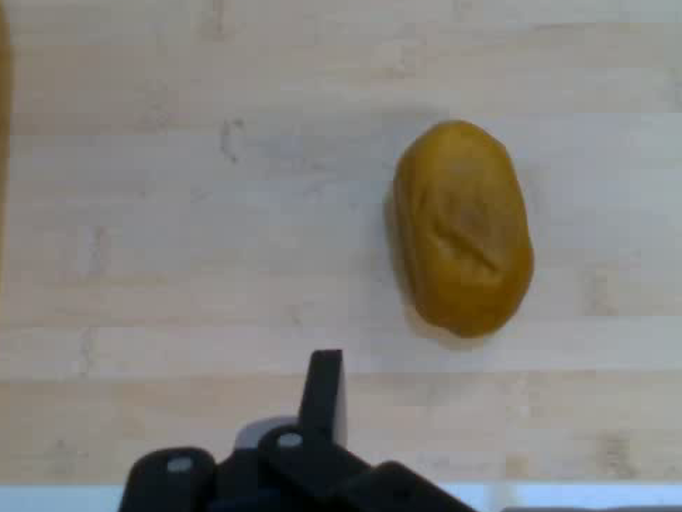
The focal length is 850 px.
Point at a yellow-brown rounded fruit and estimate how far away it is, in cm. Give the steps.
Position in the image: (457, 191)
Endpoints: (443, 123), (482, 334)
Size in pixels = √((482 − 443)² + (334 − 123)²) = 215 px
Real size ≈ 9.1 cm
Distance from the camera = focal length × real size / size in pixels = 850 × 9.1 / 215 = 36.0 cm
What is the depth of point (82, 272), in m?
0.41
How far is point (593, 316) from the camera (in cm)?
38.8
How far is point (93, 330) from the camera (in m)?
0.41
